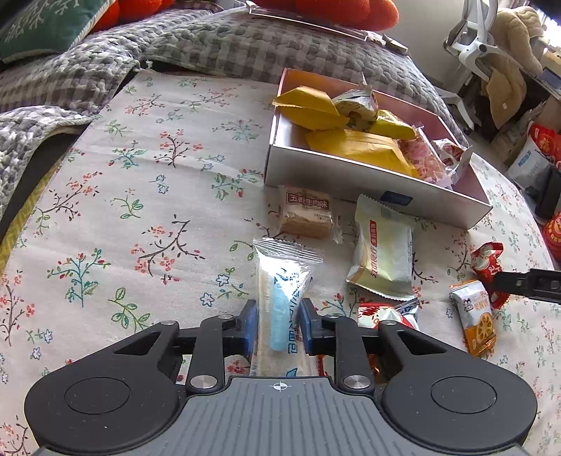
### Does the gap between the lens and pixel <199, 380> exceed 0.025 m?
Yes

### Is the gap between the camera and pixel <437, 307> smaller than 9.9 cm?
No

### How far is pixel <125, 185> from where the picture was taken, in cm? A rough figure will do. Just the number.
20

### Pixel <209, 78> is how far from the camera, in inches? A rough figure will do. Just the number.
13

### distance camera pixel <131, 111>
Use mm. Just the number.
254

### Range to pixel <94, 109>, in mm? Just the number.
230

